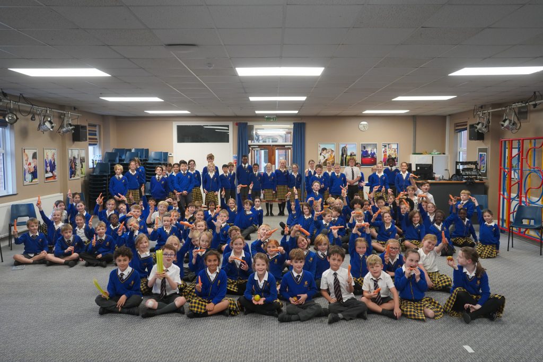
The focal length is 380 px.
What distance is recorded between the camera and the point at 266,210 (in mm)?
10508

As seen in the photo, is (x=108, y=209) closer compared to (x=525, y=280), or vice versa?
(x=525, y=280)

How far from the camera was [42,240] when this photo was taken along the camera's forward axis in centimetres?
620

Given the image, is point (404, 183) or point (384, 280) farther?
point (404, 183)

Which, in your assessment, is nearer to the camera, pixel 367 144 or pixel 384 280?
pixel 384 280

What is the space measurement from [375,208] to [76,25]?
620 cm

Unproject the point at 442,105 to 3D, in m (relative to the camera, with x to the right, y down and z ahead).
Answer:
(4.22, -1.87, 9.48)

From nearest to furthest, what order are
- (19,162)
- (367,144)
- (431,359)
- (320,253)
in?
1. (431,359)
2. (320,253)
3. (19,162)
4. (367,144)

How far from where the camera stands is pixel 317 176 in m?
9.47

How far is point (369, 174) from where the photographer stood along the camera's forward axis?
12.5 metres

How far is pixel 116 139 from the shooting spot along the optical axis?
41.4ft

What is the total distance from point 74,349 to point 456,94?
7.70 metres

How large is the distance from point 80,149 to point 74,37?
7.25 meters

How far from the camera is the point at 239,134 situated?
12539mm

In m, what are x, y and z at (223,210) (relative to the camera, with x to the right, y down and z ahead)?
(-0.78, 0.48, 6.26)

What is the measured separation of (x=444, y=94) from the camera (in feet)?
25.4

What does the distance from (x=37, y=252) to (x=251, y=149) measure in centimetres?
760

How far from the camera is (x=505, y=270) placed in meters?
5.64

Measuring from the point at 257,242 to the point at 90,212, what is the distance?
7216mm

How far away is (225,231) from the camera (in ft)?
21.6

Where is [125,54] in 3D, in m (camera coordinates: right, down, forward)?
(-1.74, -1.51, 4.58)

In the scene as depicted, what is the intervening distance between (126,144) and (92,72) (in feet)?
23.8

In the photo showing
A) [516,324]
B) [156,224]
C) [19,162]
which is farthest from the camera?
[19,162]
